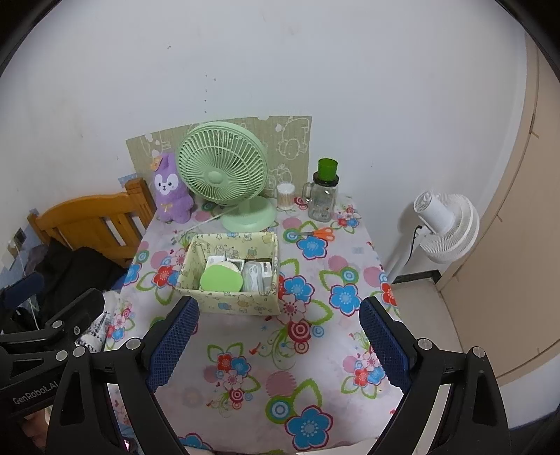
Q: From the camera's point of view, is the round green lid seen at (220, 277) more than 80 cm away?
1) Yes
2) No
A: 2
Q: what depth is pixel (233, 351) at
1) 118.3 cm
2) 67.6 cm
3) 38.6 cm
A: 3
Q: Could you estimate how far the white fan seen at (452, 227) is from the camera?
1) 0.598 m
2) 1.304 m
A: 1
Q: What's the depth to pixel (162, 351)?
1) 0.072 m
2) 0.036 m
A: 1
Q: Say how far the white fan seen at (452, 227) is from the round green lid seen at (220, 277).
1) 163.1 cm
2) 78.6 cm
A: 2
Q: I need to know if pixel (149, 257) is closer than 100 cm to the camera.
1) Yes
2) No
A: 1
